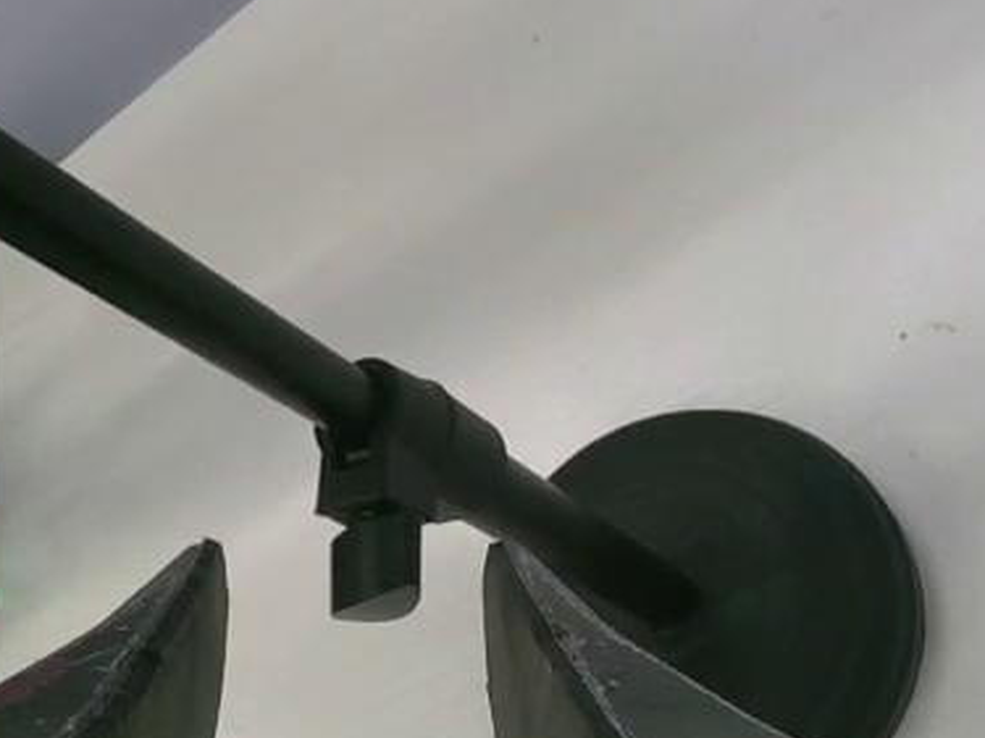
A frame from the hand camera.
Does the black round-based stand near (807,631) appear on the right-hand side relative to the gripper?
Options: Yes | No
Yes
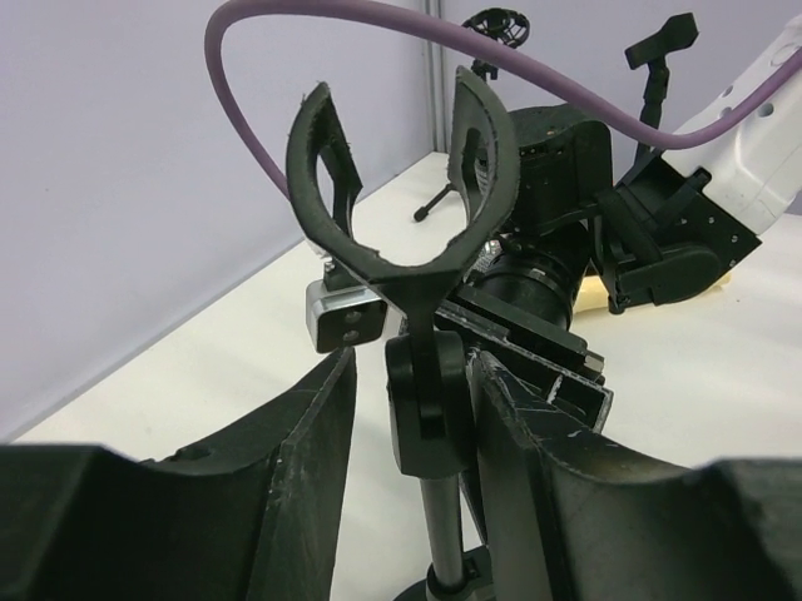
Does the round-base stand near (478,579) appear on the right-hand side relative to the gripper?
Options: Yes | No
Yes
